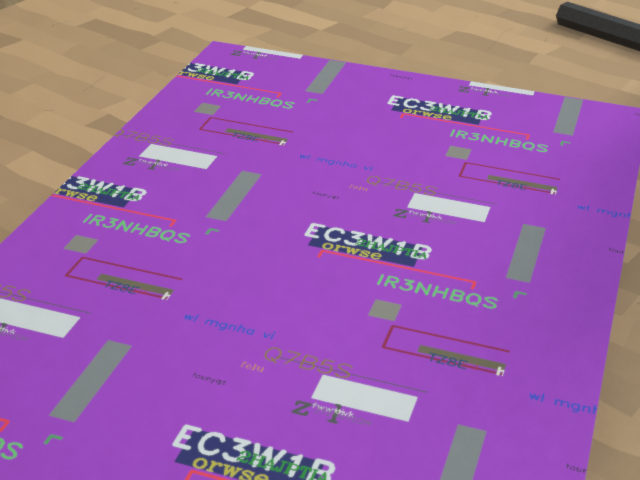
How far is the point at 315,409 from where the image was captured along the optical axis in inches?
8.62

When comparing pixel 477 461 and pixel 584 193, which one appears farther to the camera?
pixel 584 193

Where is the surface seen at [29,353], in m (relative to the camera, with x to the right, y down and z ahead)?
(-0.063, 0.025, 0.232)

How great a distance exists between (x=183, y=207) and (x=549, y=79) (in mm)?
170

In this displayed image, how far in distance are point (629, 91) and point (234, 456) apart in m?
0.24

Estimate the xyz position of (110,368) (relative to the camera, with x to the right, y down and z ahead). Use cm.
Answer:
(-4.5, 2.7, 22.8)

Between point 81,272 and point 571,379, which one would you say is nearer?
point 571,379

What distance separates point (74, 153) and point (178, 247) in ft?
0.29

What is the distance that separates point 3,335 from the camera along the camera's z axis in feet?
0.78

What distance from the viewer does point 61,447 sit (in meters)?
0.21

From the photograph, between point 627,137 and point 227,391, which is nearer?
point 227,391

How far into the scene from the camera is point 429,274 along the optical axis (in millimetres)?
259

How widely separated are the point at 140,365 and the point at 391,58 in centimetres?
20.9

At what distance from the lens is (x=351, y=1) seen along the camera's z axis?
0.45 meters

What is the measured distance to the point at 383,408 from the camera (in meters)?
0.22

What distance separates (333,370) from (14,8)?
0.898 feet

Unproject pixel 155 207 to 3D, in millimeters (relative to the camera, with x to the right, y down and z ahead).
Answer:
(-43, -9, 282)

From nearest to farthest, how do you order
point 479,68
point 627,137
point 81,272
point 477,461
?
point 477,461 < point 81,272 < point 627,137 < point 479,68

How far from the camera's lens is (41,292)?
0.25m

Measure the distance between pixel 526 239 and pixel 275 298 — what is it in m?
0.07

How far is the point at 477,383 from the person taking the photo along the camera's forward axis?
226 mm

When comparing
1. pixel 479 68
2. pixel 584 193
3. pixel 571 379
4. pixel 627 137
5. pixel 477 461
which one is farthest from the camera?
pixel 479 68

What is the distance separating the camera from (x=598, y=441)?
0.777 ft
